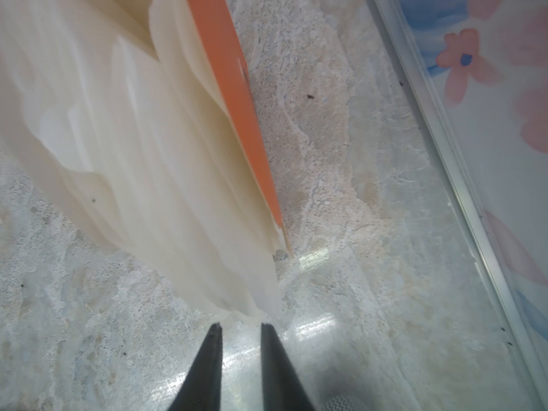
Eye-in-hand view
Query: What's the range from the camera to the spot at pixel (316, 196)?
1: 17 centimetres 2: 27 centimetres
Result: 1
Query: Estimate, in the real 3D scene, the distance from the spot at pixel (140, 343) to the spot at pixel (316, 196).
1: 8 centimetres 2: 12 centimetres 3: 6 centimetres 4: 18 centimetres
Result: 4
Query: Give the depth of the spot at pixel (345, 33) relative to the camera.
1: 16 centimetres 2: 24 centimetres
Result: 1
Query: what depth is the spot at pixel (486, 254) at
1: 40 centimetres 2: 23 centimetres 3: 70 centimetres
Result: 2
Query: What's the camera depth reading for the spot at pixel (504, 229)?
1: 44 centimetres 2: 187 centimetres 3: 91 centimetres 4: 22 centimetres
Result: 4
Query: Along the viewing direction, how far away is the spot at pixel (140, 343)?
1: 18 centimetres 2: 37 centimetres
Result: 1
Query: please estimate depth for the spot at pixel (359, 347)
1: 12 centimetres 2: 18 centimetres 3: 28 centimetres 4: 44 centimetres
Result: 2
